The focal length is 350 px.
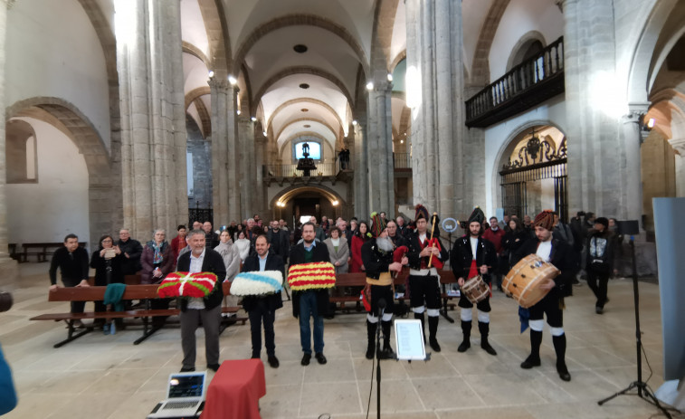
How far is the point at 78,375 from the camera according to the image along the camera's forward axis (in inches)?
163

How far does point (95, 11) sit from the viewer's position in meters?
13.2

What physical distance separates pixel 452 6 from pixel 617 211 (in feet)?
20.4

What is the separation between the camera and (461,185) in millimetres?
8453

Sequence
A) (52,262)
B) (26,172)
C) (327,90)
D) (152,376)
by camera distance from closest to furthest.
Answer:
(152,376) < (52,262) < (26,172) < (327,90)

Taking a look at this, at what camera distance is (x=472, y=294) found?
4.23m

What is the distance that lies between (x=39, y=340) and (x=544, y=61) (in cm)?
1345

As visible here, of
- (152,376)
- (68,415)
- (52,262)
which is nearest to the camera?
(68,415)

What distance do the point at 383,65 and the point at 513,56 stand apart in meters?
5.52

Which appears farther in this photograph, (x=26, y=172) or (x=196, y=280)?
(x=26, y=172)

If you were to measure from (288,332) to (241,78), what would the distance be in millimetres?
19060

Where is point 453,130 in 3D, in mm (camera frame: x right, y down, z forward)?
(2689, -1902, 8422)

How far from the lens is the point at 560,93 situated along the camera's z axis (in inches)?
406

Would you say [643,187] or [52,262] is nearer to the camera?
[52,262]

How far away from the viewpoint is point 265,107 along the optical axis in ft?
96.7

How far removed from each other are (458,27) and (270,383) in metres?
8.63

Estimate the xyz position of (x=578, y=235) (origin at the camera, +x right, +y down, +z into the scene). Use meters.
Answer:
(5.09, 0.57, 7.52)

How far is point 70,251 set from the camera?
18.8ft

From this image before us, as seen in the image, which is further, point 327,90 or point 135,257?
point 327,90

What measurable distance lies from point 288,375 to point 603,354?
382 cm

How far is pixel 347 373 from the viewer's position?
3969mm

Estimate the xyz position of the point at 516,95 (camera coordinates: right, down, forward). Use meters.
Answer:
(5.73, -3.76, 11.51)

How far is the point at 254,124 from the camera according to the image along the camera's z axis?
2409cm
